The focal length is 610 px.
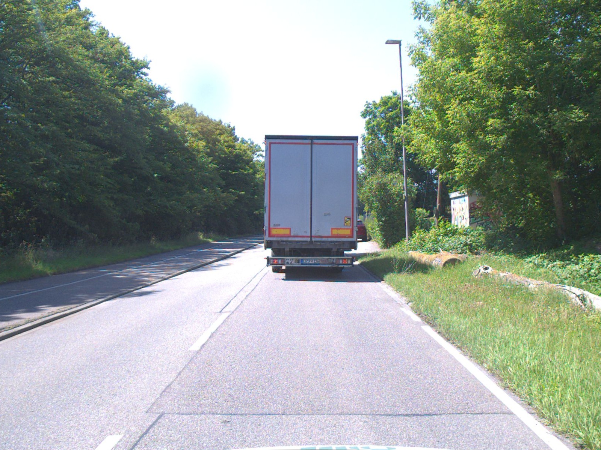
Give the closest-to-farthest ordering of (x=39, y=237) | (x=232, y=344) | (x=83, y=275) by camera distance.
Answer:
1. (x=232, y=344)
2. (x=83, y=275)
3. (x=39, y=237)

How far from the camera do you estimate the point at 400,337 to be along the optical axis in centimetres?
798

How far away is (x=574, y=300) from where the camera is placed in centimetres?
898

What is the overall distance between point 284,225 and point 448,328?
839 centimetres

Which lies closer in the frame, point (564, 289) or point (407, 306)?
point (564, 289)

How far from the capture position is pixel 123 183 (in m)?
37.0

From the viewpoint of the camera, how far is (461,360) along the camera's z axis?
659cm

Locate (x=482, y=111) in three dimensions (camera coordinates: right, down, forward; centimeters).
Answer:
(499, -297, 1651)

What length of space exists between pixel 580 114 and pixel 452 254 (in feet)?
15.5

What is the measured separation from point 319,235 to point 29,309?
282 inches

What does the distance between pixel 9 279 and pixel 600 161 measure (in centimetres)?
1747

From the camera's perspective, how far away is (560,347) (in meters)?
6.00

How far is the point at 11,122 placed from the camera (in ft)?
74.3

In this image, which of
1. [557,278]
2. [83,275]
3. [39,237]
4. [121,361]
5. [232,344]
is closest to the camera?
[121,361]

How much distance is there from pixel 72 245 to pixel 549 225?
906 inches

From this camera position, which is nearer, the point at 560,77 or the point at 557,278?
the point at 557,278

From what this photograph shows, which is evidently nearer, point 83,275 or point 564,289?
point 564,289

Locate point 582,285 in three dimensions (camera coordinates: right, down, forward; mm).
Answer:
(4880, 1001, 10373)

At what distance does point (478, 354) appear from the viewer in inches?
266

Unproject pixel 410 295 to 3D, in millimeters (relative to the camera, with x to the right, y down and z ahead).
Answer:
(2164, 1331, 11905)

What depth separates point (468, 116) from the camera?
53.7 feet

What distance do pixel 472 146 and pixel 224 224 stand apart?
5799cm

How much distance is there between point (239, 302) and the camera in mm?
11694
